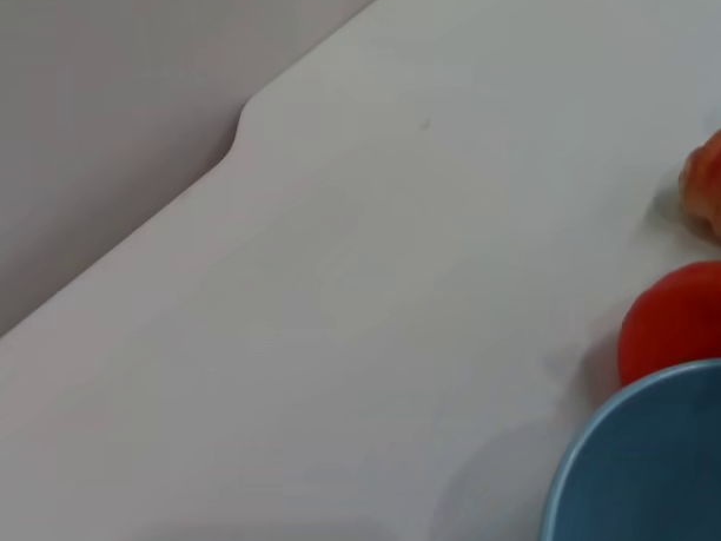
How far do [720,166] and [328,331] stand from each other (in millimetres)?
190

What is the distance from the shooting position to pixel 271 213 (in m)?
0.363

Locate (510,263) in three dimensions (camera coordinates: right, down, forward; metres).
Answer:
(0.071, -0.003, 0.339)

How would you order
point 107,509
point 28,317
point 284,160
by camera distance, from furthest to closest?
point 284,160
point 28,317
point 107,509

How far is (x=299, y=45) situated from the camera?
442 mm

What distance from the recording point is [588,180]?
14.73 inches

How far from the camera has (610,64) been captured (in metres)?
0.438

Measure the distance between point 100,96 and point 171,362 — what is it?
0.127 meters

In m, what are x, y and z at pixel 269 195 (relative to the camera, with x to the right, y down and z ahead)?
(-0.047, -0.039, 0.372)

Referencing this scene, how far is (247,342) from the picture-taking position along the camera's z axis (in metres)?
0.312

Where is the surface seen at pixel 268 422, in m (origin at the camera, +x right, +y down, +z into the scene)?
(-0.037, 0.061, 0.287)

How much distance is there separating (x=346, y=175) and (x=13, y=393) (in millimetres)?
189

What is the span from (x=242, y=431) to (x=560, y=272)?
16.1 centimetres

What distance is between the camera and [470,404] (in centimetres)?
29.1

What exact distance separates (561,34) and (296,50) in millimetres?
167

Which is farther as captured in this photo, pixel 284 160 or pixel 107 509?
pixel 284 160

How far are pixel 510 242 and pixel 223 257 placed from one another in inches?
5.46

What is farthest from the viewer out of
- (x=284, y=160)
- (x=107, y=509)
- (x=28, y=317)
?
(x=284, y=160)

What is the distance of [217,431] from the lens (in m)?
0.284

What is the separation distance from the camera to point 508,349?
0.308m

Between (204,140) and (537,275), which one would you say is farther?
(204,140)

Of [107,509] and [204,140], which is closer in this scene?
[107,509]

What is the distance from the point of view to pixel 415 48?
1.487 ft
